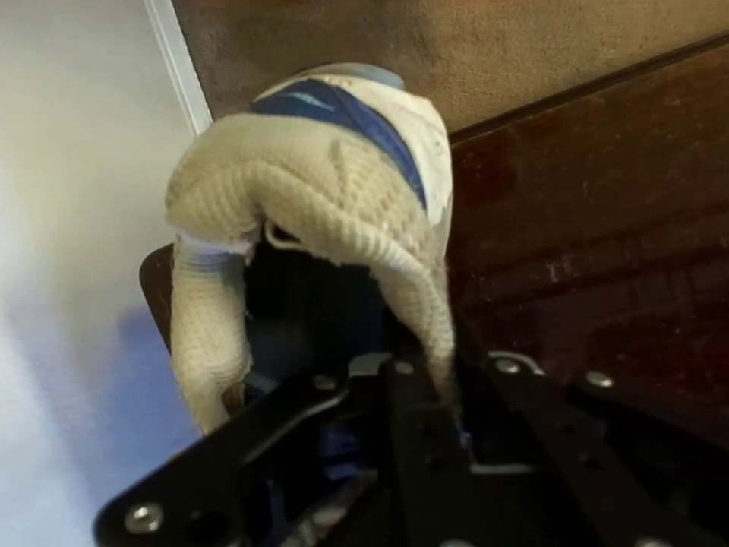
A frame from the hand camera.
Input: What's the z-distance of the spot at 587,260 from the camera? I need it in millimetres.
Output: 437 millimetres
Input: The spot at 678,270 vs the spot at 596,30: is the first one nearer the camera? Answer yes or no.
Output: yes
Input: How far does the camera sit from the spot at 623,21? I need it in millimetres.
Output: 1091 millimetres
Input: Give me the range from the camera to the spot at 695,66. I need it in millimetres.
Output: 394 millimetres
